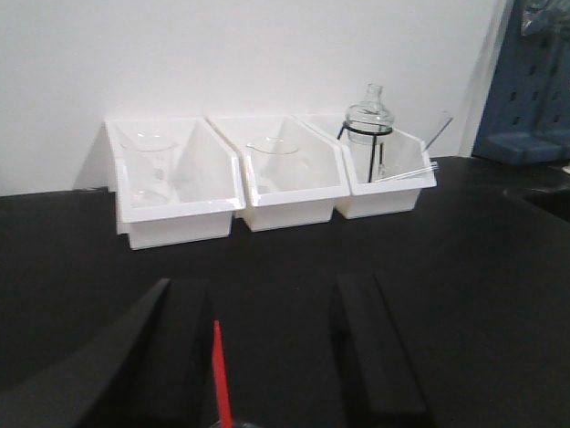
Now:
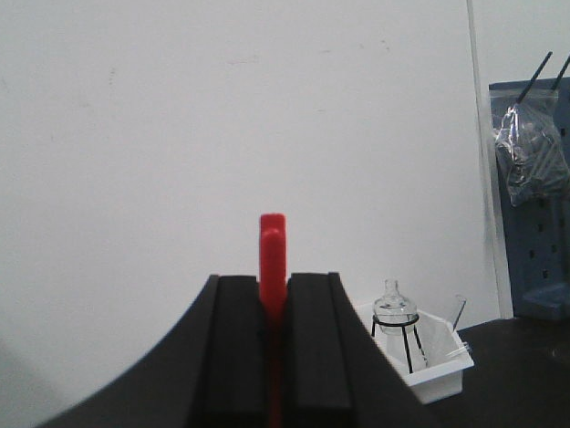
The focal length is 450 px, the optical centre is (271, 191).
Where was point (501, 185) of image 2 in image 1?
[515, 11]
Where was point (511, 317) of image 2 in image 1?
[468, 156]
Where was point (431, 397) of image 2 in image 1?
[379, 210]
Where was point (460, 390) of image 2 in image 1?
[410, 208]
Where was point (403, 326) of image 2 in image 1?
[375, 135]
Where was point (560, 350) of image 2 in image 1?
[512, 192]
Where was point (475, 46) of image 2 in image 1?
out of view
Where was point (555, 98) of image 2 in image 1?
out of view
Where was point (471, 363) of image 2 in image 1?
[434, 184]
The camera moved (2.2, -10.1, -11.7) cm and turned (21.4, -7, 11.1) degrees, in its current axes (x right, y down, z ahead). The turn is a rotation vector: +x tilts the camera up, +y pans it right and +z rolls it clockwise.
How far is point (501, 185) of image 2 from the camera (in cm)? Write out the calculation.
In image 1: (515, 11)
Lens distortion: small
With the camera's turn undone = (515, 11) rotated by (-21.4, 7, -11.1) degrees = (541, 135)
Parallax in y = 135 − 185 = -50 px
Pixels from centre = 135 − 191 = -56 px
Depth = (focal length × move down − pixels from centre × move ahead) / parallax = (450 × (-10.1) − (-56) × (-11.7)) / (-50) = (-4545 − 655.2) / (-50) = -5200.2 / (-50) = 104.0 cm
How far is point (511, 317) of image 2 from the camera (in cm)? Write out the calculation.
In image 1: (468, 156)
Lens distortion: small
With the camera's turn undone = (468, 156) rotated by (-21.4, 7, -11.1) degrees = (550, 283)
Parallax in x = 550 − 511 = 39 px
Pixels from centre = 550 − 271 = 279 px
Depth = (focal length × move right − pixels from centre × move ahead) / parallax = (450 × 2.2 − 279 × (-11.7)) / 39 = (990 − (-3264.3)) / 39 = 4254.3 / 39 = 109.1 cm
